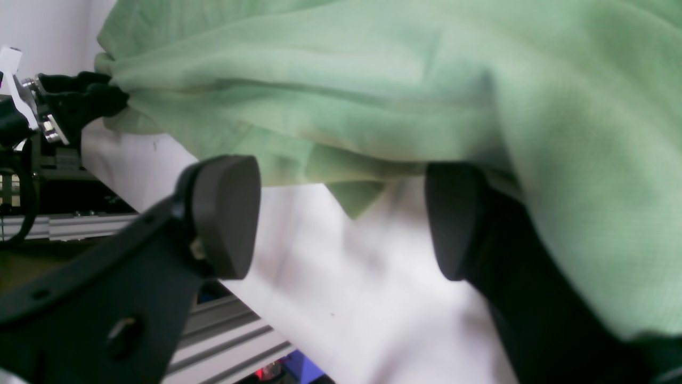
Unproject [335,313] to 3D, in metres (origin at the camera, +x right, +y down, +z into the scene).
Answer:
(-0.004, 0.070, 0.167)

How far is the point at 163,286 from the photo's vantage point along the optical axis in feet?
0.224

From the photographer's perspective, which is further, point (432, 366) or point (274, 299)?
point (274, 299)

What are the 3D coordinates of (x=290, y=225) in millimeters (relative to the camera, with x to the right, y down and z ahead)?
(-33, 21, 187)

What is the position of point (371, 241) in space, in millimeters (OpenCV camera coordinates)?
(15, 26, 153)

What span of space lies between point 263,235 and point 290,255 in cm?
2.8

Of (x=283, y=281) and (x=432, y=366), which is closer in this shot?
(x=432, y=366)

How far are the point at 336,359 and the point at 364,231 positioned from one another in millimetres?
77

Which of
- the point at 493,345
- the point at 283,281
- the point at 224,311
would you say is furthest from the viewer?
the point at 224,311

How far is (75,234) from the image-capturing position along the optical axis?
0.803 metres

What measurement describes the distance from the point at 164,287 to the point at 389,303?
0.355ft

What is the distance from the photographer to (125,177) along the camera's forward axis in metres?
0.393

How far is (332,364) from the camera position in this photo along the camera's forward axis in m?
0.169

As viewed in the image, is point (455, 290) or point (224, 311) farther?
point (224, 311)

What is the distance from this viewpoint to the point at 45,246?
776mm

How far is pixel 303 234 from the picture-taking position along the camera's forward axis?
0.593ft

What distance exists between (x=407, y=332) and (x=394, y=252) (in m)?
0.039

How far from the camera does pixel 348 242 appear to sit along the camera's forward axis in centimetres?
16.1

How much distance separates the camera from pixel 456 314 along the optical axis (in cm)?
12.7

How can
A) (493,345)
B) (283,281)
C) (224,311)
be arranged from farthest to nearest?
(224,311) → (283,281) → (493,345)

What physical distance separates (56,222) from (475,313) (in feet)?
3.476

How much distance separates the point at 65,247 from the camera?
0.803 m

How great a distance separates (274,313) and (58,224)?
93.3 centimetres
